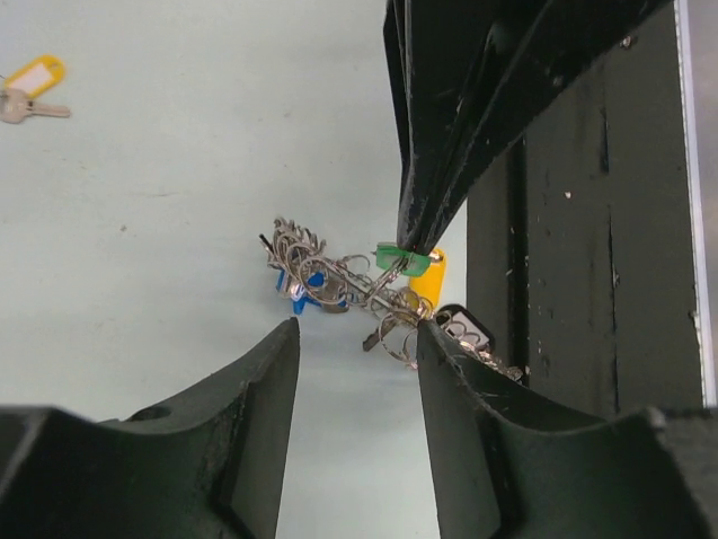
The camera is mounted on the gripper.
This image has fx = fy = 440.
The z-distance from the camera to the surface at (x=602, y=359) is 301mm.
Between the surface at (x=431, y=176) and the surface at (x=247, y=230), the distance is 220mm.
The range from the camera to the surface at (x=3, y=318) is 311mm.
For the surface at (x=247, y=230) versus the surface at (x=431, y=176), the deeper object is the surface at (x=247, y=230).
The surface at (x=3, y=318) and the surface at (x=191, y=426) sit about 343mm from each other.
